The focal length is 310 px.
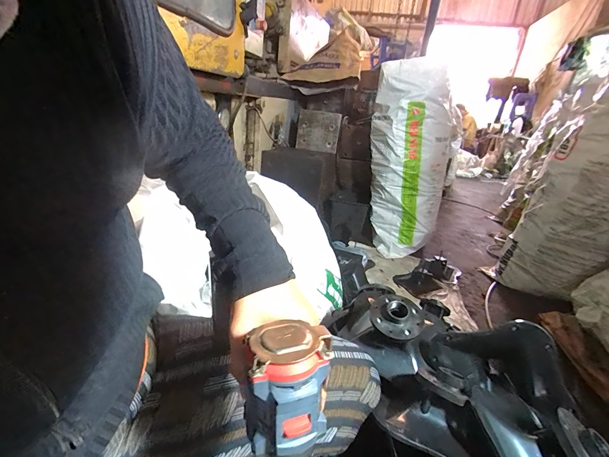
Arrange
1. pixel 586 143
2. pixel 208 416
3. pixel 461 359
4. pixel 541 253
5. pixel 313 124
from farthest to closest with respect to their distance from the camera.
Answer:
pixel 313 124 > pixel 541 253 > pixel 586 143 > pixel 461 359 > pixel 208 416

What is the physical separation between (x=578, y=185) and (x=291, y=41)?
6.070 feet

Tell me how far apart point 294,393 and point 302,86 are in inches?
77.93

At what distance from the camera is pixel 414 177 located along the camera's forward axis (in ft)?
4.948

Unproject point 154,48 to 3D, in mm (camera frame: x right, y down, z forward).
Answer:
(-106, -127, 216)

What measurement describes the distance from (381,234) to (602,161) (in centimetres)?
90.0

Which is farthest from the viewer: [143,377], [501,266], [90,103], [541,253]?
[501,266]

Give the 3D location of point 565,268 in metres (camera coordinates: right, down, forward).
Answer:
(1.080, 0.167, 1.264)

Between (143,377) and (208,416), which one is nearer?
(143,377)

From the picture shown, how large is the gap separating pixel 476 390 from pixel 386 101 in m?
1.366

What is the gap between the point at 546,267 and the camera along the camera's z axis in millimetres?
1312

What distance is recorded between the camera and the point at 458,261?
178.4 centimetres

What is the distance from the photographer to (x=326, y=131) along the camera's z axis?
1.800 meters

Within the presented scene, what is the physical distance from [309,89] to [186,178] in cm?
178.1

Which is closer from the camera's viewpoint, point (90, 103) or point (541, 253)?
point (90, 103)

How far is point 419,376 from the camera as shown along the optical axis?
0.477 m

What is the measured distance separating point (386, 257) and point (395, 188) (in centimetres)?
36.0

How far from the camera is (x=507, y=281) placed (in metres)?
1.448

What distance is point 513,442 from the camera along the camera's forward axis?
0.387 m

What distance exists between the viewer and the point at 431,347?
23.32 inches

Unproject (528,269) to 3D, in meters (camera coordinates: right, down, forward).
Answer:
(0.998, 0.181, 1.358)

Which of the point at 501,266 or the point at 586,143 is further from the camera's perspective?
the point at 501,266

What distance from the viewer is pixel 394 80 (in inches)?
57.74
